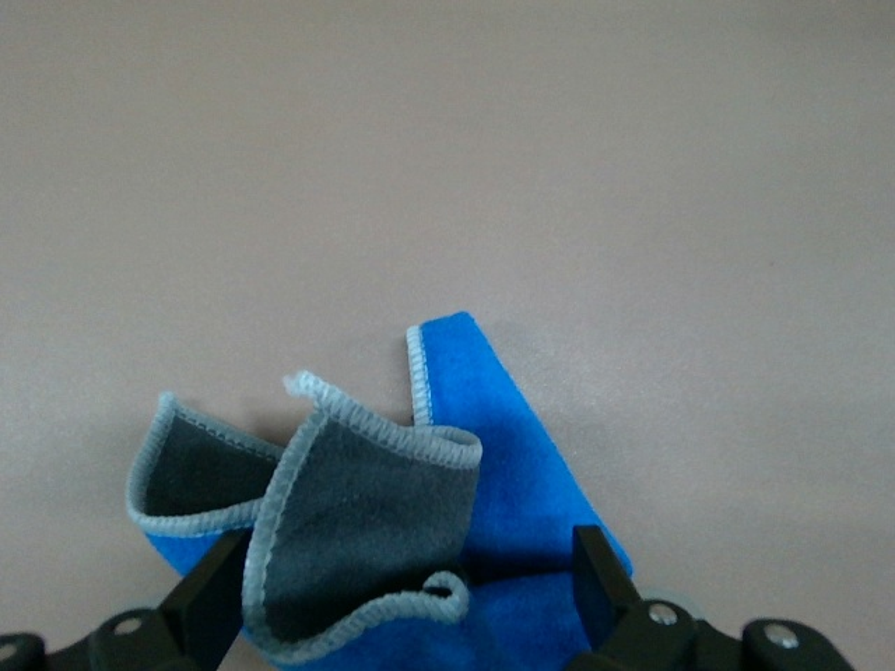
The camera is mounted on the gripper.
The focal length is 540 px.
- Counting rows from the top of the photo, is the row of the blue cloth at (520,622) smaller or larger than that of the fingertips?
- Larger.
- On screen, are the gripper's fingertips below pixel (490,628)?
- No.
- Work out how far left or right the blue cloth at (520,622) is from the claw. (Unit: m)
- Right: 0.031 m.
